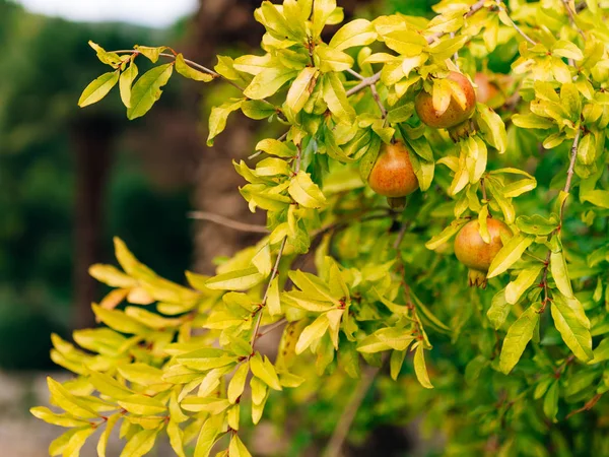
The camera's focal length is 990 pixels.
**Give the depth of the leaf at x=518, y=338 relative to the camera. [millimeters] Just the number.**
956

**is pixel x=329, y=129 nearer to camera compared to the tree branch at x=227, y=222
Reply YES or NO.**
YES

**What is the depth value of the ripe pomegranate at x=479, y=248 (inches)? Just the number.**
38.0

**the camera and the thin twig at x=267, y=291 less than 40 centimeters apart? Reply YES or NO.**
NO

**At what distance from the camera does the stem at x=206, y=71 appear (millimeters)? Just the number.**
1021

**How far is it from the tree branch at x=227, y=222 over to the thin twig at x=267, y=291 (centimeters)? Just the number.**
32.7

